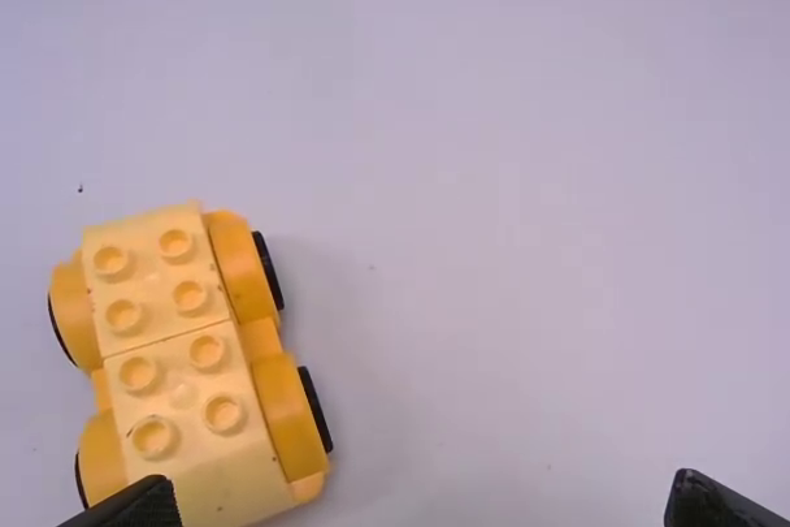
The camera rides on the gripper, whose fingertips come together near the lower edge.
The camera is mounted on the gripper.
Along where the gripper points, the separation between its tips and the studded yellow block at (x=203, y=406) is 1.1 inches.
For a straight-on approach to the studded yellow block at (x=203, y=406), shift the end effector 2.0 inches left and 0.0 inches up.
